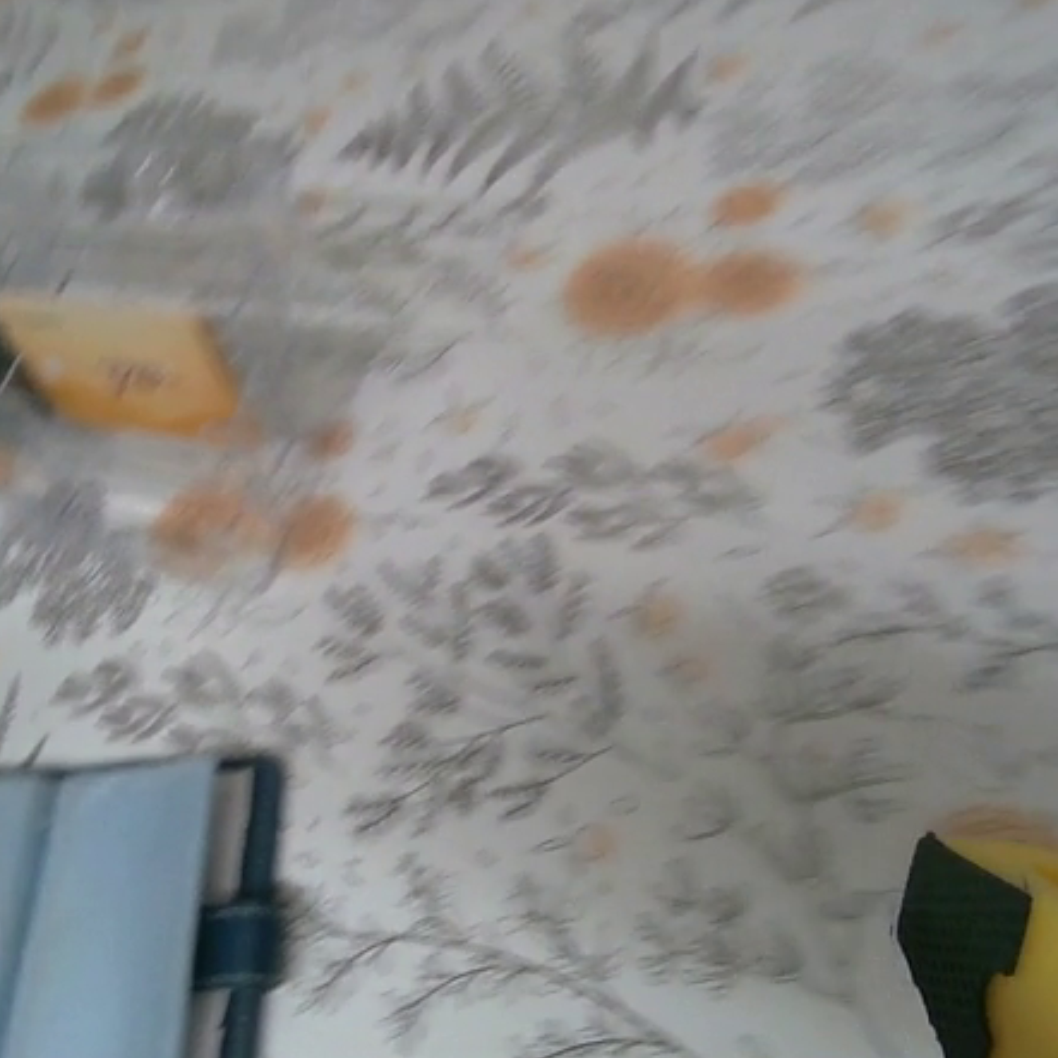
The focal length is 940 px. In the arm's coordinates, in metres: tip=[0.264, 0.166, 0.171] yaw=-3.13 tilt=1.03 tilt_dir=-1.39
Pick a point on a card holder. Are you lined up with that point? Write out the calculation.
Card holder: pixel (70, 917)
Going straight down, the gripper lands at: (630, 1026)
Gap right in the picture: about -0.151 m
Gap up in the picture: about 0.032 m
Picture right, in the arm's axes = (cos(yaw), sin(yaw)) = (cos(-3.13), sin(-3.13)) = (-1.000, -0.012)
Picture up, in the arm's axes = (-sin(yaw), cos(yaw)) = (0.012, -1.000)
Move = gap right * picture right + gap up * picture up = -0.151 * (-1.000, -0.012) + 0.032 * (0.012, -1.000) = (0.151, -0.030) m
Target = tip + move = (0.264, 0.166) + (0.151, -0.030) = (0.415, 0.136) m
Length of the move = sqrt(0.151^2 + (-0.030)^2) = 0.154 m
Lined up (within 0.02 m)? 0.154 >= 0.02, so no
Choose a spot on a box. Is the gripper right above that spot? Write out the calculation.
Box: pixel (61, 363)
Going straight down, the gripper lands at: (630, 1026)
Gap right in the picture: about -0.158 m
Gap up in the picture: about 0.199 m
Picture right, in the arm's axes = (cos(yaw), sin(yaw)) = (cos(-3.13), sin(-3.13)) = (-1.000, -0.012)
Picture up, in the arm's axes = (-sin(yaw), cos(yaw)) = (0.012, -1.000)
Move = gap right * picture right + gap up * picture up = -0.158 * (-1.000, -0.012) + 0.199 * (0.012, -1.000) = (0.160, -0.197) m
Target = tip + move = (0.264, 0.166) + (0.160, -0.197) = (0.424, -0.031) m
Length of the move = sqrt(0.160^2 + (-0.197)^2) = 0.254 m
Lined up (within 0.02 m)? 0.254 >= 0.02, so no
